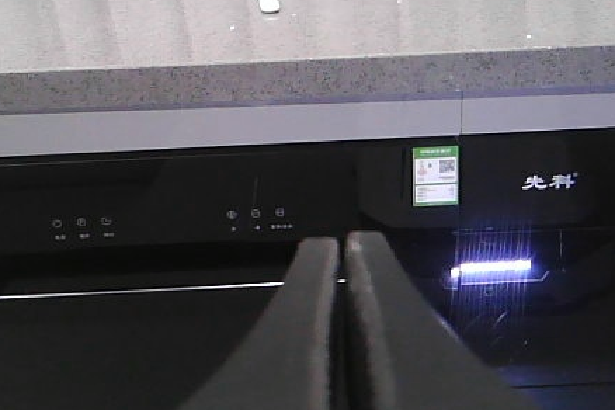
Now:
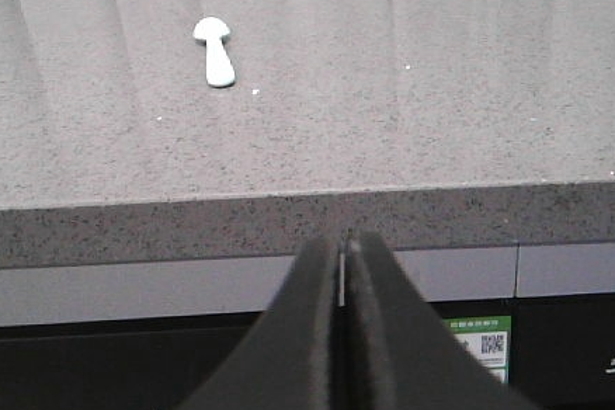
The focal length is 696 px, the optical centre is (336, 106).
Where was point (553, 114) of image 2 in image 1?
[490, 22]
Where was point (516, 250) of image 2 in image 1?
[460, 102]
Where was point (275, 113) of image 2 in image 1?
[308, 24]
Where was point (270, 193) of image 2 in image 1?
[307, 58]
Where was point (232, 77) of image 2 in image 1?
[278, 7]
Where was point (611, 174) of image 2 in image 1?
[515, 47]
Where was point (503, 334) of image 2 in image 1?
[454, 159]
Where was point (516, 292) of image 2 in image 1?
[461, 131]
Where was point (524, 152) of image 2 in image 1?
[466, 39]
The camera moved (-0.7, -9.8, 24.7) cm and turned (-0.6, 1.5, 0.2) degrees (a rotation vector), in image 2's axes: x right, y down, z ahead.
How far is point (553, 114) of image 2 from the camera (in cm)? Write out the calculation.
Match in image 1: (490, 22)
Lens distortion: small
Corrected for the turn = (490, 22) rotated by (0.6, -1.5, -0.2) degrees = (471, 15)
Shift in y = 15 − 114 = -99 px
Pixels from centre = 15 − 106 = -91 px
Depth = (focal length × move down − pixels from centre × move ahead) ÷ shift = (696 × (-9.8) − (-91) × 24.7) ÷ (-99) = (-6820.8 − (-2247.7)) ÷ (-99) = -4573.1 ÷ (-99) = 46.2 cm
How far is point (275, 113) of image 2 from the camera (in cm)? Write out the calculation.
Match in image 1: (308, 24)
Lens distortion: small
Corrected for the turn = (308, 24) rotated by (0.6, -1.5, -0.2) degrees = (289, 17)
Shift in y = 17 − 113 = -96 px
Pixels from centre = 17 − 106 = -89 px
Depth = (focal length × move down − pixels from centre × move ahead) ÷ shift = (696 × (-9.8) − (-89) × 24.7) ÷ (-96) = (-6820.8 − (-2198.3)) ÷ (-96) = -4622.5 ÷ (-96) = 48.2 cm
